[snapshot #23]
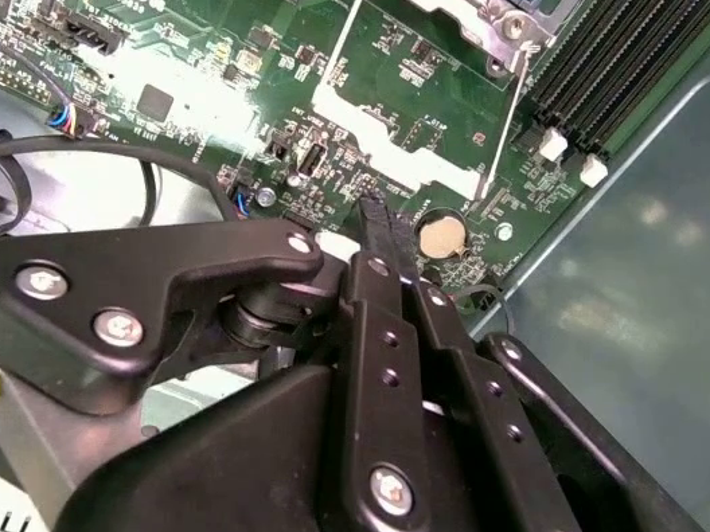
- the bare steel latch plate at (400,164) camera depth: 21 cm
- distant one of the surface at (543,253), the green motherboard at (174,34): The surface at (543,253)
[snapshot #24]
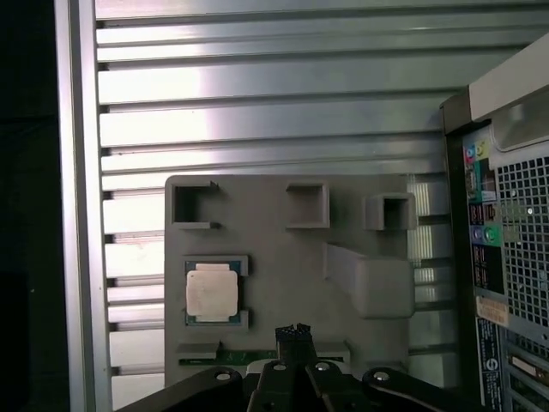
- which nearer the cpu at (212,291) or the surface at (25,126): The cpu at (212,291)
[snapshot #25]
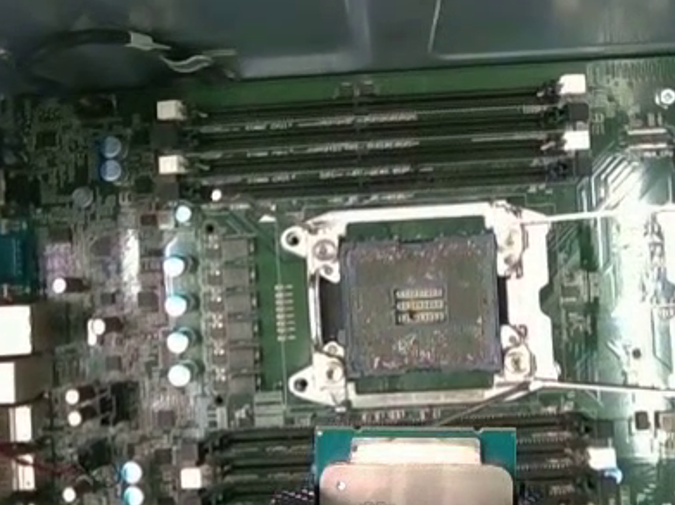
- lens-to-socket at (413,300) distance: 26 cm
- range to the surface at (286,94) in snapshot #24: 32 cm
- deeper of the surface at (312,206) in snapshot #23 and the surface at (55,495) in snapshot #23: The surface at (312,206) in snapshot #23
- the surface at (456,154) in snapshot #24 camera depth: 30 cm
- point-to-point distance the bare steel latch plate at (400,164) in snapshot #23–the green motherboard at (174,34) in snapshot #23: 9 cm
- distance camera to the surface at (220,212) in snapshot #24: 31 cm
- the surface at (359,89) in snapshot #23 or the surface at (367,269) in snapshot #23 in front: The surface at (367,269) in snapshot #23
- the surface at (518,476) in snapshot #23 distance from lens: 7 cm
